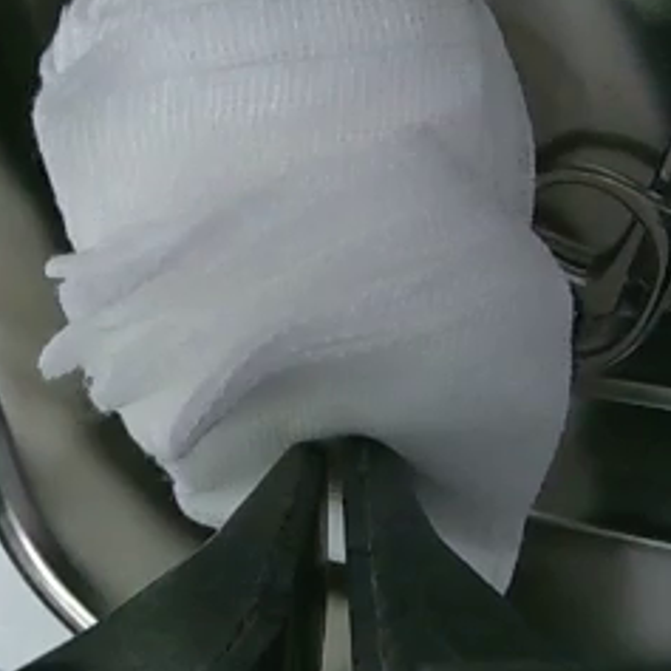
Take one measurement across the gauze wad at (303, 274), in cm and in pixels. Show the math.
Real size ≈ 6.1 cm
Endpoints: (55, 280), (559, 268)
Apparent size = √((559 - 55)² + (280 - 268)²) = 504 px
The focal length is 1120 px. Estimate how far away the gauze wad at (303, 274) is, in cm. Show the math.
Depth = focal length · real size / apparent size = 1120 · 6.1 / 504 = 13.6 cm
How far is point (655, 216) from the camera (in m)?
0.135
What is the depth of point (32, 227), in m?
0.141
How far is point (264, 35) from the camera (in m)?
0.124
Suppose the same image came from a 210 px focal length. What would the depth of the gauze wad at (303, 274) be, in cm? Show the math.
Depth = focal length · real size / apparent size = 210 · 6.1 / 504 = 2.5 cm
